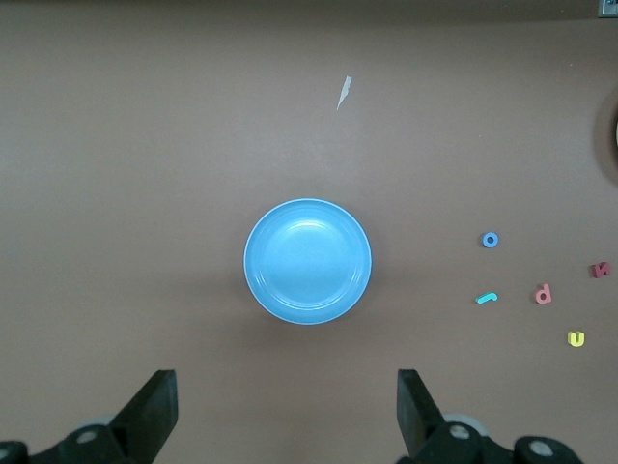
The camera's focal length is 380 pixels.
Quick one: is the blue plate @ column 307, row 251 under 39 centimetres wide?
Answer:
Yes.
